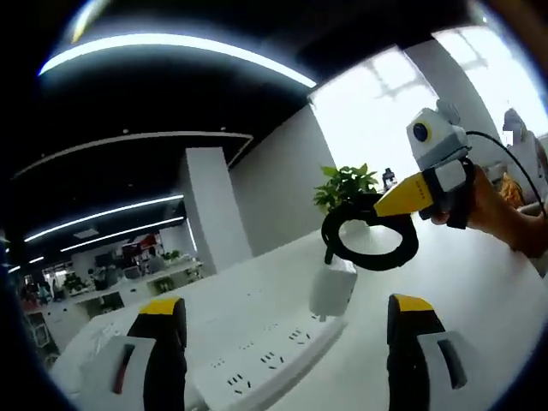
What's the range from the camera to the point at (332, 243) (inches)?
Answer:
6.2 inches
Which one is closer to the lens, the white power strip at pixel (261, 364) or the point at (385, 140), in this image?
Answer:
the white power strip at pixel (261, 364)
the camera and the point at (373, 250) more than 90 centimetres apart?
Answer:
no
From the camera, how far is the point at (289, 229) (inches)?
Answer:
124.6 inches
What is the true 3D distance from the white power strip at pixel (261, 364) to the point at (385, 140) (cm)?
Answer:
233.8 centimetres
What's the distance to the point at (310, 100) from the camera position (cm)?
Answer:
235.8 centimetres
